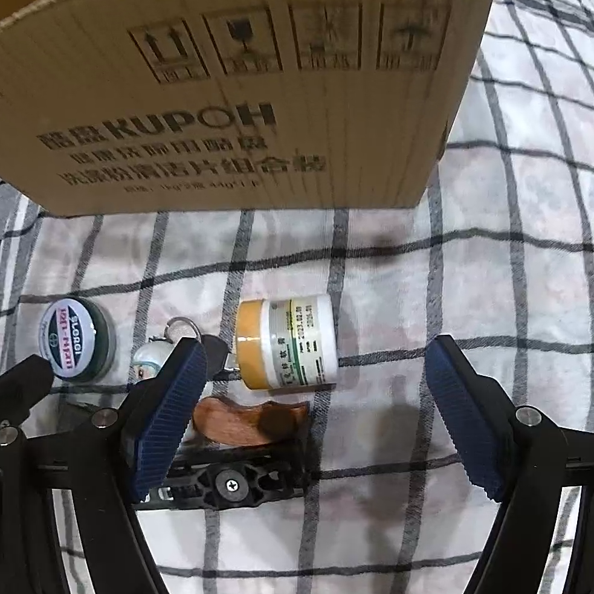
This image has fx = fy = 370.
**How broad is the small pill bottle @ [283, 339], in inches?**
1.5 in

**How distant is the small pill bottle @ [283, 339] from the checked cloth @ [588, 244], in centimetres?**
18.1 cm

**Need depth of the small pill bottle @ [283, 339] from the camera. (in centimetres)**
13.9 cm

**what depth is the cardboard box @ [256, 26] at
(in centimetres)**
7.9 cm

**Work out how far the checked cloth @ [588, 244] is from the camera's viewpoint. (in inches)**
6.9 in

